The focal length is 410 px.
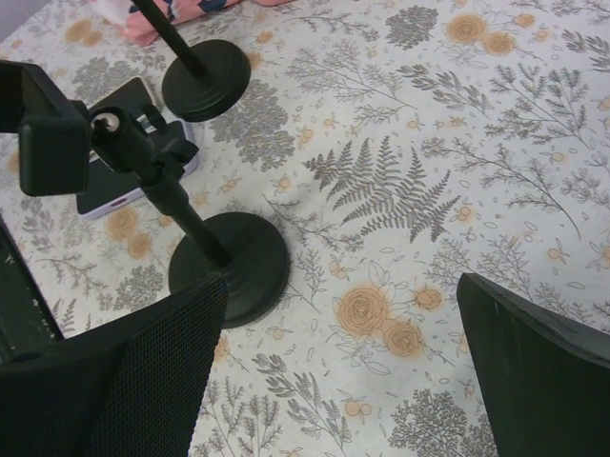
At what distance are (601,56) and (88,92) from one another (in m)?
0.610

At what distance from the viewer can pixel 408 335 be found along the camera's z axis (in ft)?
1.072

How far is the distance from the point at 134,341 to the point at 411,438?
27.3 cm

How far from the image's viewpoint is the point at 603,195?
313 mm

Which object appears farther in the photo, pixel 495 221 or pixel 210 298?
pixel 495 221

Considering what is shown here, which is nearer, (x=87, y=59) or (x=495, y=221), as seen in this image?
(x=495, y=221)

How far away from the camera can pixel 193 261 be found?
1.303 ft

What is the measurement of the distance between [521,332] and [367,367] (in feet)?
0.823

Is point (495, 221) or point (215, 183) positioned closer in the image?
point (495, 221)

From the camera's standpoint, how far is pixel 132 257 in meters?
0.451

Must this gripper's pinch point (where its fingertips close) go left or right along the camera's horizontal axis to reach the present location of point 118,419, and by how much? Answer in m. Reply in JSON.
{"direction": "left", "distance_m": 0.050}

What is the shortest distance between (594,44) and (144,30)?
0.525 m

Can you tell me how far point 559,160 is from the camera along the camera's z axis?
33.6 cm

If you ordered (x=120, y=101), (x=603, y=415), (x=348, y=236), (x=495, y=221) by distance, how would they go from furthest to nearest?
(x=120, y=101) > (x=348, y=236) > (x=495, y=221) > (x=603, y=415)

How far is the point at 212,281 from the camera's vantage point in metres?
0.139

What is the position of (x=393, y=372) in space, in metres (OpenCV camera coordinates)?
(0.070, 0.115, 0.320)

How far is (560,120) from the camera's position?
1.145 ft

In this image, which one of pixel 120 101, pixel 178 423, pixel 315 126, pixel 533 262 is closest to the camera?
pixel 178 423

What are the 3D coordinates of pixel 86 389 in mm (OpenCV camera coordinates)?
(-37, 28, 74)

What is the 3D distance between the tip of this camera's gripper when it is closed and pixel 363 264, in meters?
0.217

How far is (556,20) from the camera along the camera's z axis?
388mm

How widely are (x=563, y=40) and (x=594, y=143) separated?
0.390 ft

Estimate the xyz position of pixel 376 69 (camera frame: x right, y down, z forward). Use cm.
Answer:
(7.7, -17.1, 43.9)

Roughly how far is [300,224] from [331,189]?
0.146 ft

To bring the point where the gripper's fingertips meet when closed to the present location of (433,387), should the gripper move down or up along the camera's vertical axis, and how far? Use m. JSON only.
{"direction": "down", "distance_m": 0.103}

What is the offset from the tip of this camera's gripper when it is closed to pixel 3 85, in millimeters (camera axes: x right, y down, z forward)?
(-158, -89, 64)

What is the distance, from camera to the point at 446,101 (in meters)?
0.395
